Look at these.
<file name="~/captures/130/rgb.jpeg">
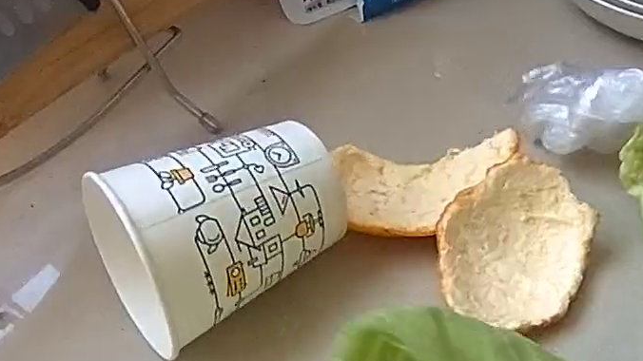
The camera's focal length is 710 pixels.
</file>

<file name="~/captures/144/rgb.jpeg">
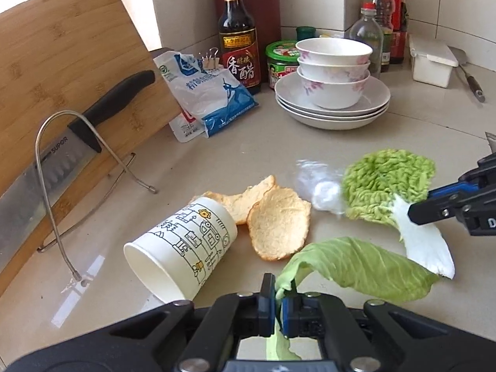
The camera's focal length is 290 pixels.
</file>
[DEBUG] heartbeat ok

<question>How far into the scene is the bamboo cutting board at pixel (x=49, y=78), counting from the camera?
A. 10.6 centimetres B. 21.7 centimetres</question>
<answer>B</answer>
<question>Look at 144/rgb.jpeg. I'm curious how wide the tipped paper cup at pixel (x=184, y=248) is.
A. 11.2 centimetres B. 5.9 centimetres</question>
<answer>B</answer>
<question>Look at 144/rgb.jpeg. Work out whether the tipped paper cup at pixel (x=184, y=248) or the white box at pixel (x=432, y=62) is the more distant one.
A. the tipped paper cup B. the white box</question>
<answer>B</answer>
